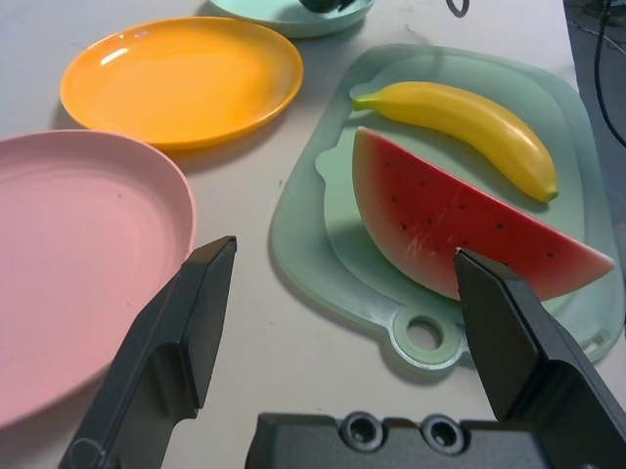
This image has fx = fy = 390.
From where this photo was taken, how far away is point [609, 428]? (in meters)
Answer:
approx. 0.067 m
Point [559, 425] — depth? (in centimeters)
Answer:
approx. 7.9 cm
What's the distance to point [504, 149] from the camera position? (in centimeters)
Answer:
approx. 26.8 cm
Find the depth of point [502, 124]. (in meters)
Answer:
approx. 0.273 m
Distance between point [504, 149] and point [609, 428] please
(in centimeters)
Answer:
approx. 23.6 cm
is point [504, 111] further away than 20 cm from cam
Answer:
yep
